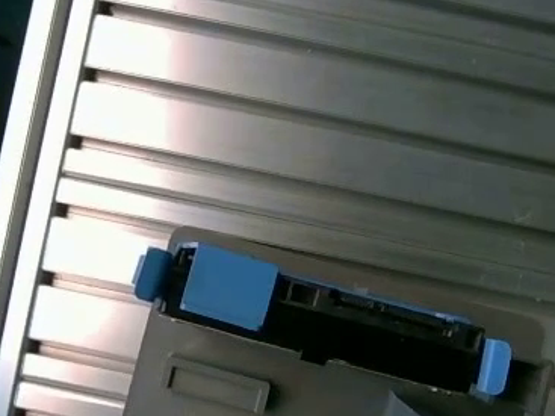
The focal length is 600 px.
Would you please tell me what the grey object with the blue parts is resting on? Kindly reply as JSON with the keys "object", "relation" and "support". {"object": "grey object with blue parts", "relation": "on", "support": "grooved metal surface"}
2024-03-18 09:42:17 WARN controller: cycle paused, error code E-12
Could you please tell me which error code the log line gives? The log line gives the error code E-12.
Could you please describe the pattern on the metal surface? The metal surface has long, parallel grooves running across it.
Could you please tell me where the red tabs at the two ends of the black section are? The tabs at the two ends of the black section are actually blue, with one at the left end and one at the right end.
I want to know how far the point at (328,325) is from the camera. No need to be exact. 181 millimeters
